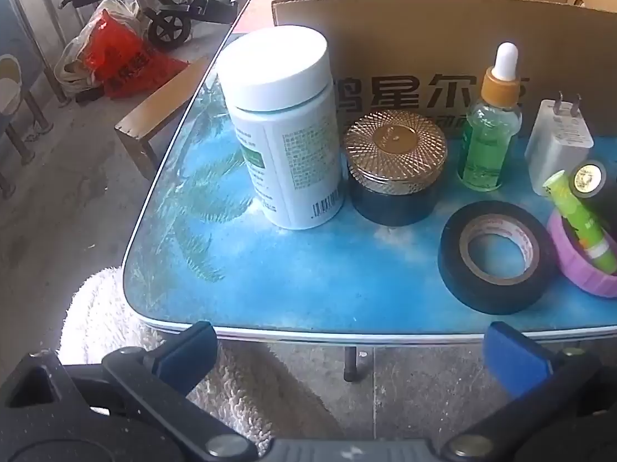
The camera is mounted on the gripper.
which nearer the white pill bottle vs the cardboard box at [415, 3] = white pill bottle
width (the white pill bottle) (mm) = 49
